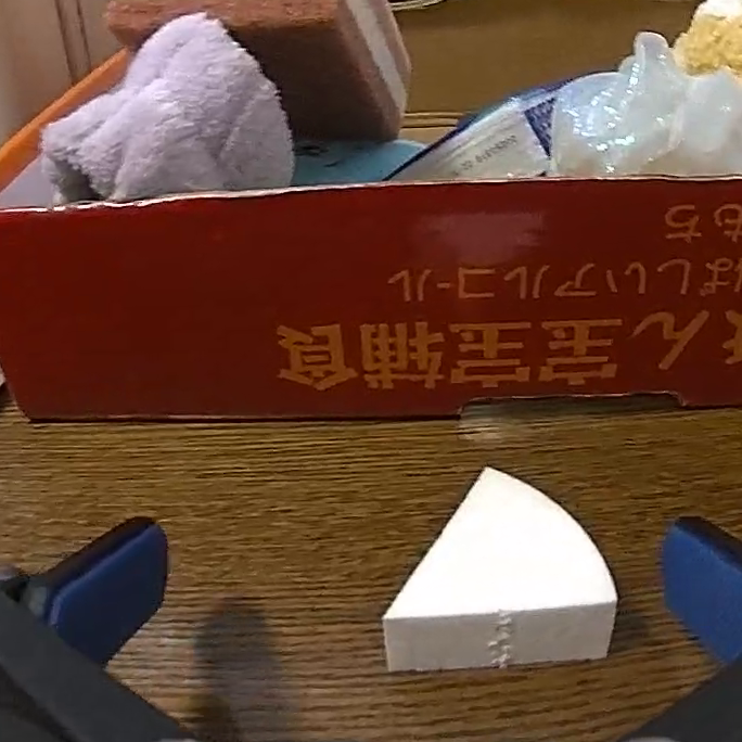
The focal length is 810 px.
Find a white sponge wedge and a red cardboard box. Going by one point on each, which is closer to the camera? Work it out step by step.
White sponge wedge: pixel (514, 584), depth ≈ 14.4 cm
Red cardboard box: pixel (363, 299), depth ≈ 18.9 cm
Compare the depths: 14.4 < 18.9
Closer to the camera: white sponge wedge
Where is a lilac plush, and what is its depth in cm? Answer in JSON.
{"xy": [194, 118], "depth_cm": 18.1}
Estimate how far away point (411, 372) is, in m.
0.203
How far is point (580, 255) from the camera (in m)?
0.180
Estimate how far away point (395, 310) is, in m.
0.191
